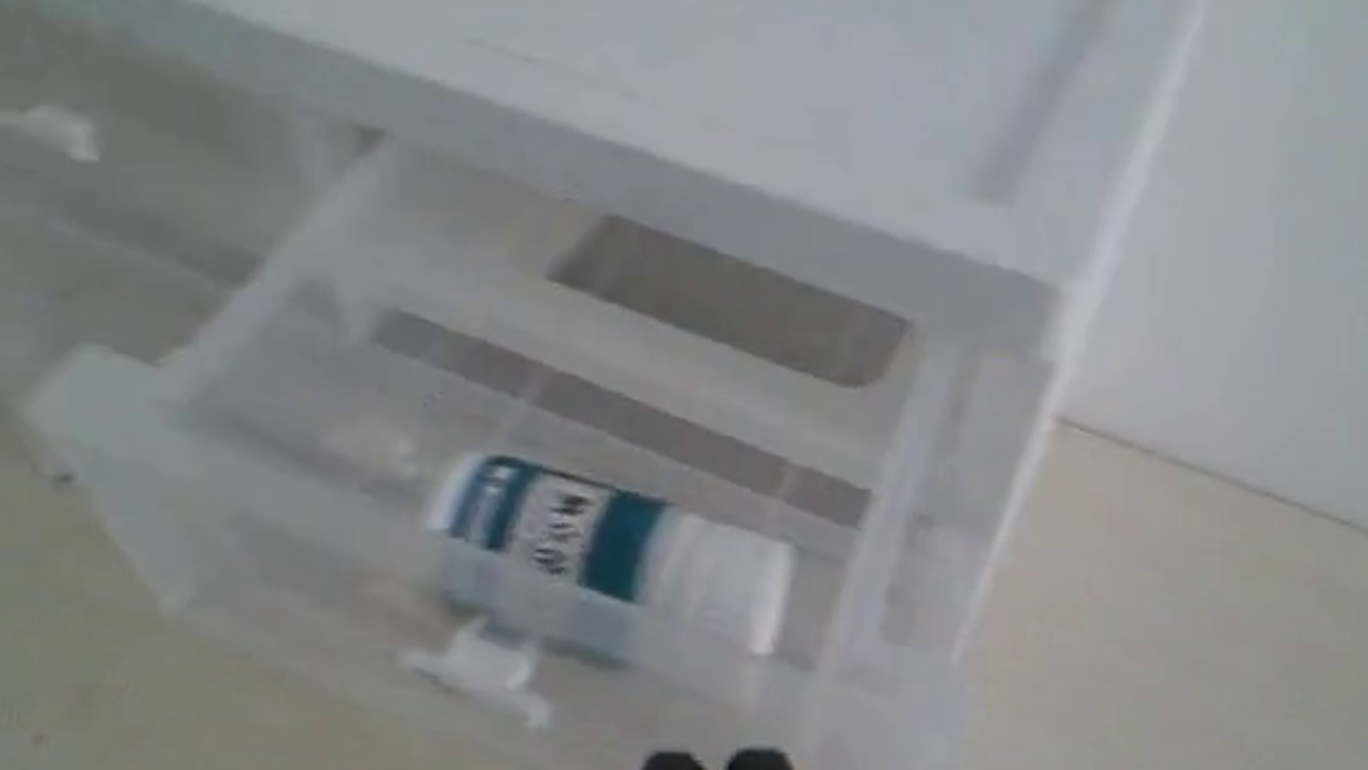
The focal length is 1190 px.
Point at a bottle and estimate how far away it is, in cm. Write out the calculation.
Position in the image: (621, 543)
Opposite edges: (443, 475), (785, 604)
Size in pixels = sqrt((785 - 443)**2 + (604 - 475)**2) = 366 px
Real size ~ 7.5 cm
Depth = focal length * real size / size in pixels = 1190 * 7.5 / 366 = 24.4 cm
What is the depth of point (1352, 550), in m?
0.51
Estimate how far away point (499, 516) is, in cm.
23.7
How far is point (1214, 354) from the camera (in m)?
0.50
